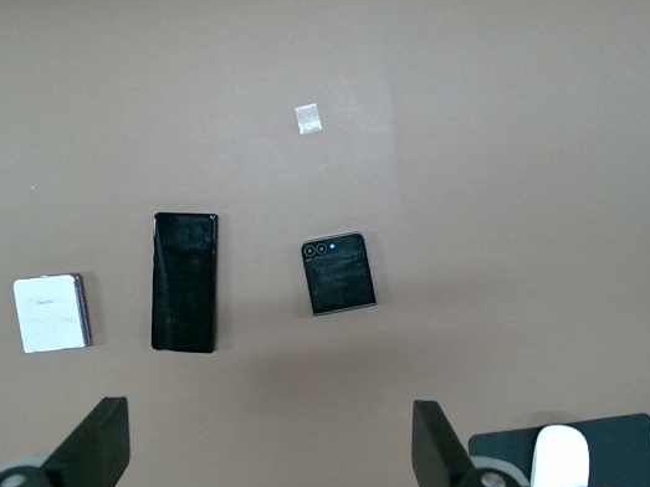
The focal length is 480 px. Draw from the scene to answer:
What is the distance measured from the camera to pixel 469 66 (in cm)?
51.7

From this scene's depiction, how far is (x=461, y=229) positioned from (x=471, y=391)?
0.185 metres

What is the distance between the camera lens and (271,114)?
0.522 m

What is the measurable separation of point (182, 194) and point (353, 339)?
0.829 ft

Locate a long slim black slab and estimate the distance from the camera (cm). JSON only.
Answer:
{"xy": [185, 283], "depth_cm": 53.7}

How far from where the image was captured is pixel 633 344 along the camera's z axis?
55.0 centimetres

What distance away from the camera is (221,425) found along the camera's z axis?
55.9 centimetres

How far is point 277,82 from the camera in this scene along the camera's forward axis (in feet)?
1.697

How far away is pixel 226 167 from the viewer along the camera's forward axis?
528mm

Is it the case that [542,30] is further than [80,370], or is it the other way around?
[80,370]

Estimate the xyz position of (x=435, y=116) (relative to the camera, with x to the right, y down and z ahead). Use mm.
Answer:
(119, -138, 523)

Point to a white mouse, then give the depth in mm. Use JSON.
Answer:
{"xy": [559, 464], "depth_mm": 544}

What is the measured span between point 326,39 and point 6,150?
1.249 ft

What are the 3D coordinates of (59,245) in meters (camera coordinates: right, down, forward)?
(-0.306, 0.002, 0.537)

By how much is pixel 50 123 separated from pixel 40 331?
0.777 ft

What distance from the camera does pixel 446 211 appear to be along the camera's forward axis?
21.06 inches

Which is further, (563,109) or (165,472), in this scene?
(165,472)

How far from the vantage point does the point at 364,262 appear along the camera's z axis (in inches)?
21.15
